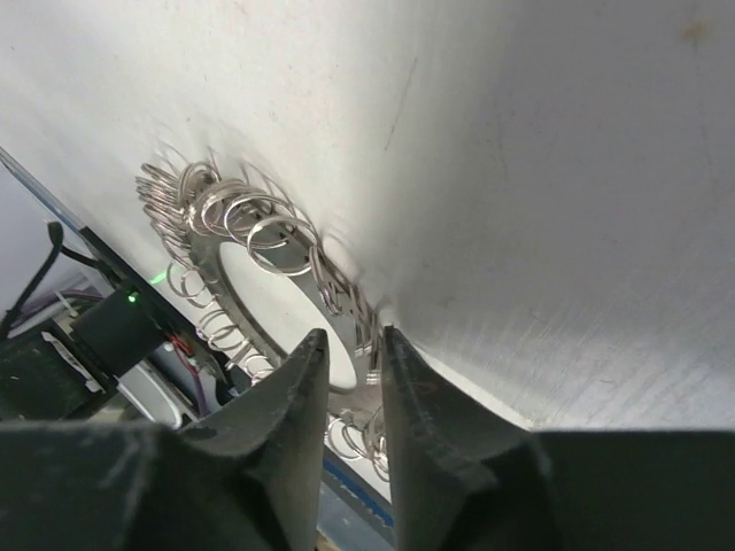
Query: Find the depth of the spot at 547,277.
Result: ~4.0 inches.
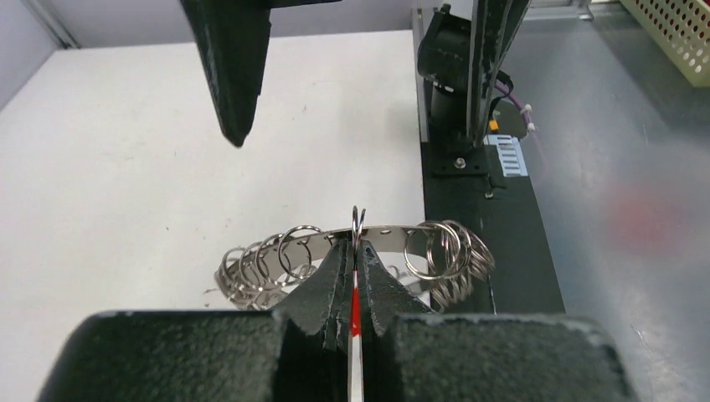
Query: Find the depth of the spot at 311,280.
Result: ~3.9 inches.
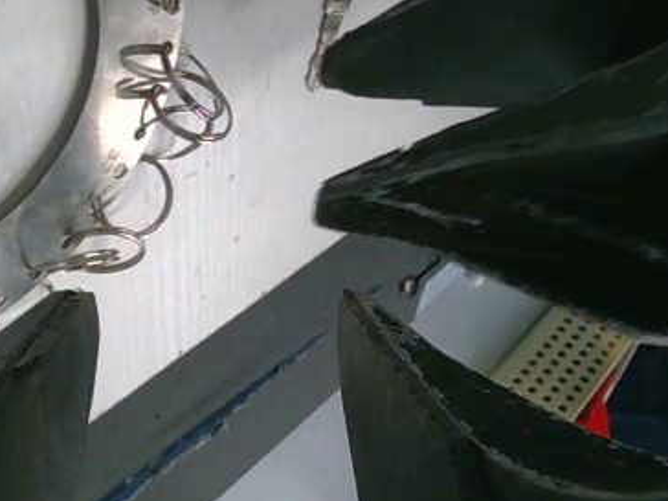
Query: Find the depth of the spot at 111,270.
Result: ~8.7 inches.
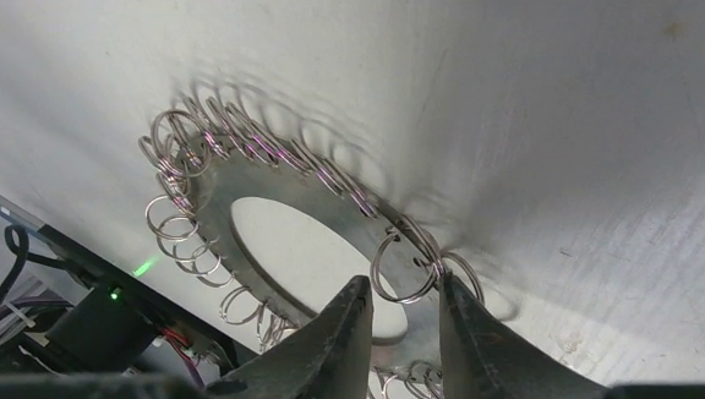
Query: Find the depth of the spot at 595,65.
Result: ~3.6 inches.
